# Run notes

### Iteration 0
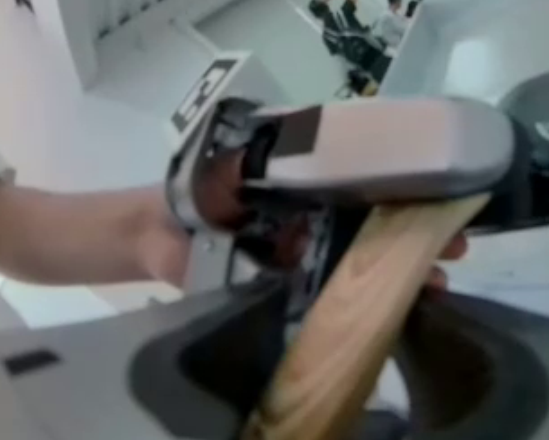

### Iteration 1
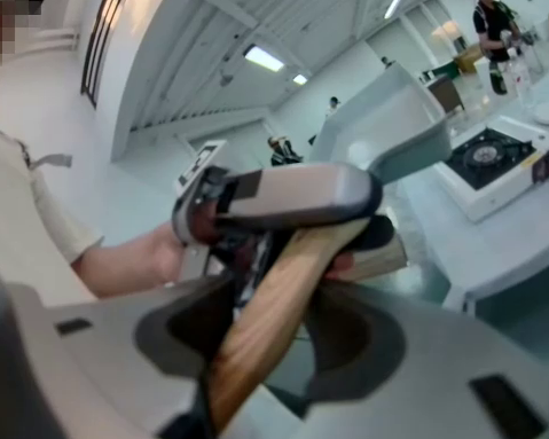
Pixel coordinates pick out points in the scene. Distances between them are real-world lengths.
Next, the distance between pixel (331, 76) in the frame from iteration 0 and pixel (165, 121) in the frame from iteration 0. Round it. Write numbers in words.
Two hundred forty-one centimetres
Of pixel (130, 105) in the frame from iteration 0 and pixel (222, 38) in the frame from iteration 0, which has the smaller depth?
Pixel (130, 105) in the frame from iteration 0
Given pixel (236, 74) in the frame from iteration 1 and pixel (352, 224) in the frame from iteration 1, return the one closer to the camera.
Pixel (352, 224) in the frame from iteration 1
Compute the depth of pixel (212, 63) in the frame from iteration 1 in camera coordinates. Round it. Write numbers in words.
One hundred sixty-two centimetres
